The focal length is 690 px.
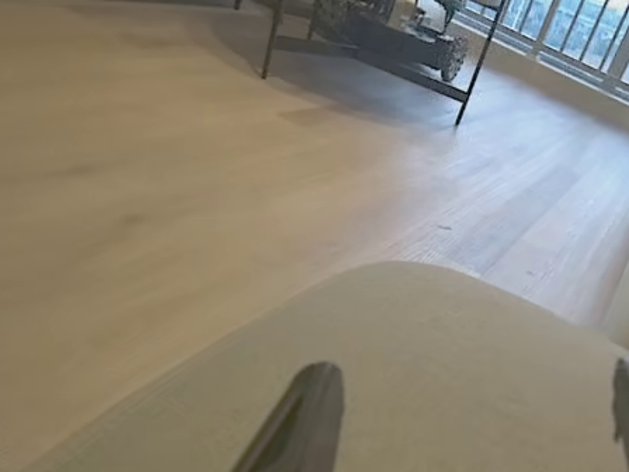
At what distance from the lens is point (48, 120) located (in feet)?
4.527

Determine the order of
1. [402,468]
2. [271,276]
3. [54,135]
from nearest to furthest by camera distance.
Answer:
[402,468]
[271,276]
[54,135]

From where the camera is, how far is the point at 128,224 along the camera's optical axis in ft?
3.822

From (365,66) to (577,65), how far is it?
1.241 metres

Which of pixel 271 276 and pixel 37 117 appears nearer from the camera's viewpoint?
pixel 271 276

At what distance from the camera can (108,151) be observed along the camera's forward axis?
4.414ft

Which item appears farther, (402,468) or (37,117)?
(37,117)

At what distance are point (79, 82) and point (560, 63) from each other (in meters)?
2.284

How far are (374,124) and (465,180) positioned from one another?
33.0cm

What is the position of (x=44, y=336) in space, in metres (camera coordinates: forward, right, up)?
(0.915, -0.319, -0.122)

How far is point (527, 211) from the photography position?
167.6 centimetres

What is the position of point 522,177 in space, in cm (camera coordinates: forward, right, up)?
(188.0, 57.6, 16.8)

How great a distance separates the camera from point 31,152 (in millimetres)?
1263

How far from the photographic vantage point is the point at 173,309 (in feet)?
3.350

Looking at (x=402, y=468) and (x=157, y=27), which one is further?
(x=157, y=27)

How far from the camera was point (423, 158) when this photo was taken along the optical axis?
70.12 inches

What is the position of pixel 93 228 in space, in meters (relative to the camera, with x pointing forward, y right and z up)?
(1.134, -0.324, 0.010)

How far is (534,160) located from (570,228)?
1.508ft

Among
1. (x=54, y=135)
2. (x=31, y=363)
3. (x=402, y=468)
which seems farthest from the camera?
(x=54, y=135)

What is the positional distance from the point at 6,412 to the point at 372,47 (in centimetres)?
197.2

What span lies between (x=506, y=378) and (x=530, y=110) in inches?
94.96

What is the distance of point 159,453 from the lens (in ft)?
1.018

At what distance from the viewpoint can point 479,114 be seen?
2335 millimetres
